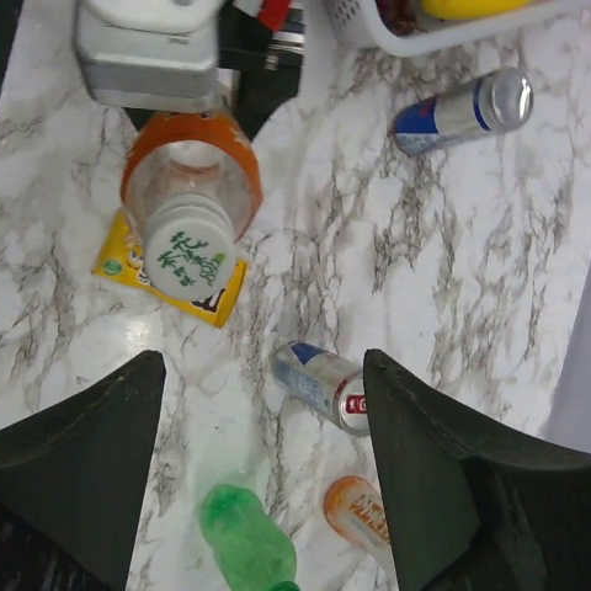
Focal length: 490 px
(1) Robot, how far forward along the approach axis is the white cap at (188, 234) from your fingertips?
Solution: about 3.0 cm
(2) Could you estimate how far the green bottle is from the fingertips of the gripper?
Solution: about 29.6 cm
(3) What's the left-right separation from the fingertips to the white cap at (188, 234)?
Solution: left 2.2 cm
